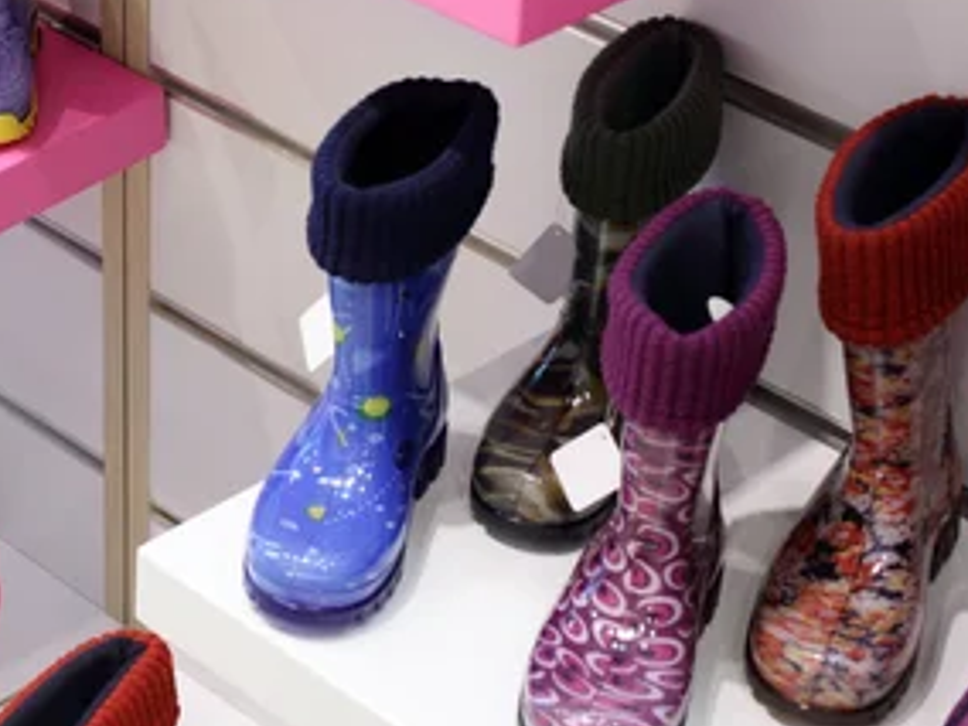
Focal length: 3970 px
The blue rubber boot at (x=376, y=352) appears at a camera distance of 1.69m.
A straight line from the purple knit cuff at (x=679, y=311) to the blue rubber boot at (x=376, y=352) would be 0.14m long.
The rubber boot at (x=898, y=417) is at a depth of 1.61m.
At its longest, the blue rubber boot at (x=376, y=352) measures roughly 0.24m.
Lengthwise, the purple knit cuff at (x=679, y=311) comes in at around 0.10m.
Physically, the rubber boot at (x=898, y=417) is about 0.26m in length.
The purple knit cuff at (x=679, y=311) lies at roughly 1.64m from the camera.
